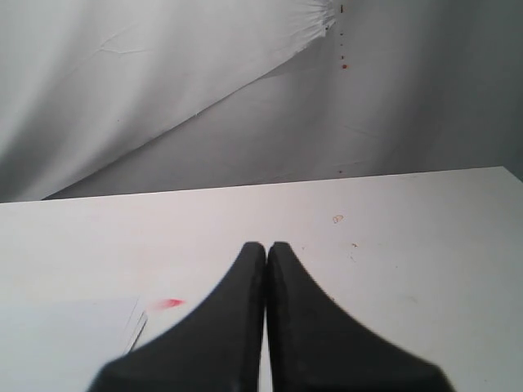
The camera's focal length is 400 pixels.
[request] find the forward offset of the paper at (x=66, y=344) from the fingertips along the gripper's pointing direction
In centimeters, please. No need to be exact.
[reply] 22 centimeters ahead.
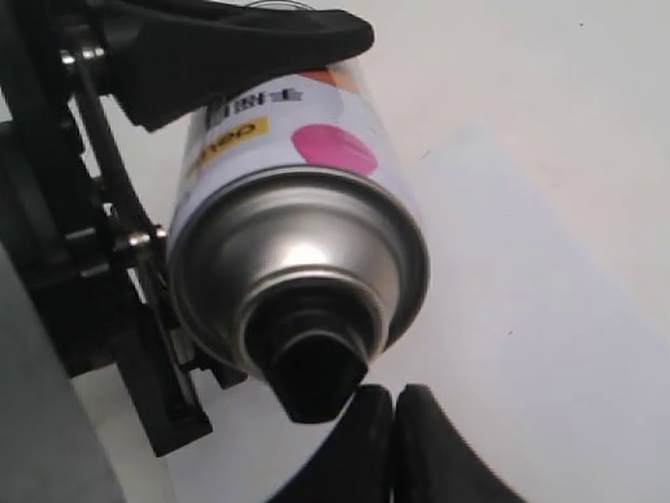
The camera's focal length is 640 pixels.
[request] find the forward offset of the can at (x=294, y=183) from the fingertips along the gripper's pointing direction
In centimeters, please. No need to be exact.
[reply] 3 centimeters ahead.
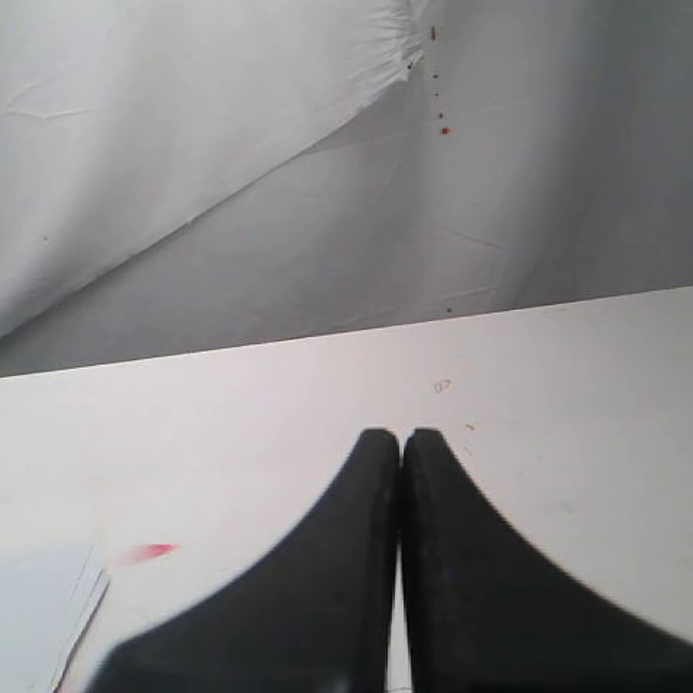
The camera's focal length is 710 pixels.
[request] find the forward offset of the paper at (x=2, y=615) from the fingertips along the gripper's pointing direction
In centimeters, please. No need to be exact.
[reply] 22 centimeters ahead.
